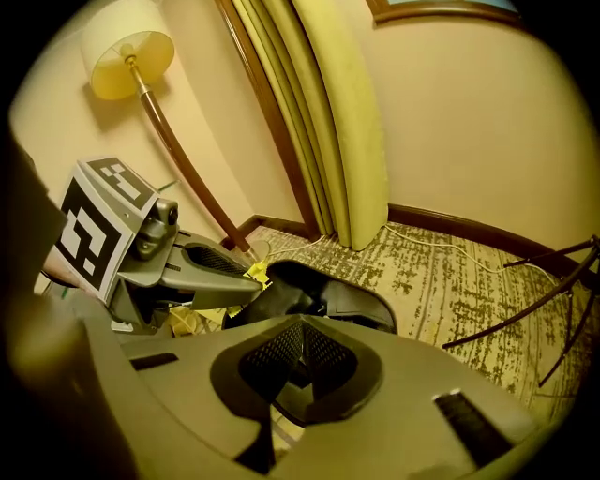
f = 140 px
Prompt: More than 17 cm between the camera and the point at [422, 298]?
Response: Yes

